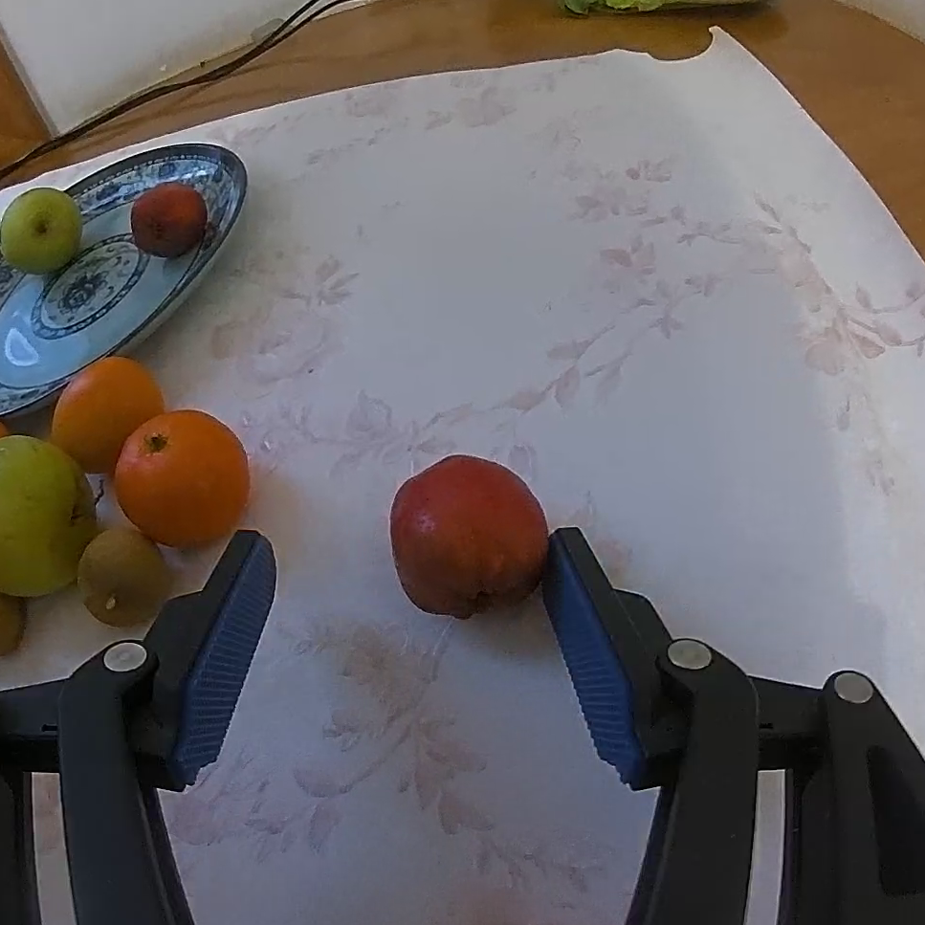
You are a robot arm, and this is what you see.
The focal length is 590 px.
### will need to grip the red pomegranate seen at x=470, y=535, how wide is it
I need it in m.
0.03 m

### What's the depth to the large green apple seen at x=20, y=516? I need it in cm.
Roughly 12 cm.

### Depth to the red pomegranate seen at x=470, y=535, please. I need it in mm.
It's 107 mm away.

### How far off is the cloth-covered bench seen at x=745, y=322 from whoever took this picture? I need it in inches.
About 6 in from the camera.

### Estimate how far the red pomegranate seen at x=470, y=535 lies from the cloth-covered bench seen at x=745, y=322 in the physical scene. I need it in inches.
~4 in

